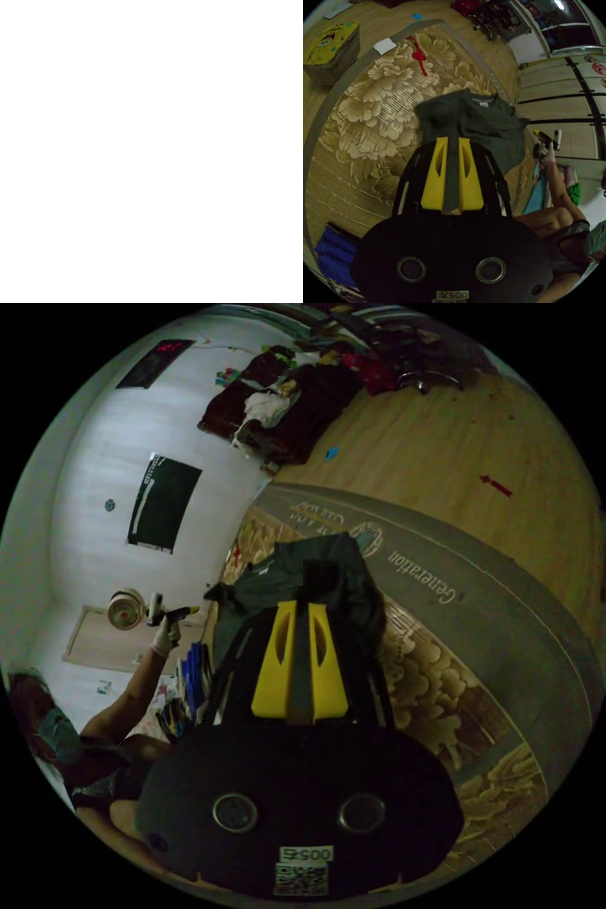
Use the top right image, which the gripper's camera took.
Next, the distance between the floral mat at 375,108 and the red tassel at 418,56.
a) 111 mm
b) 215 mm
b) 215 mm
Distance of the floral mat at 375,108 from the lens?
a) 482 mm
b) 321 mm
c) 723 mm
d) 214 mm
d) 214 mm
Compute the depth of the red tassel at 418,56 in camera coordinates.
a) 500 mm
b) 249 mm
b) 249 mm
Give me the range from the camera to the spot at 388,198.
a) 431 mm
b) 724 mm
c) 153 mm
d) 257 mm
d) 257 mm
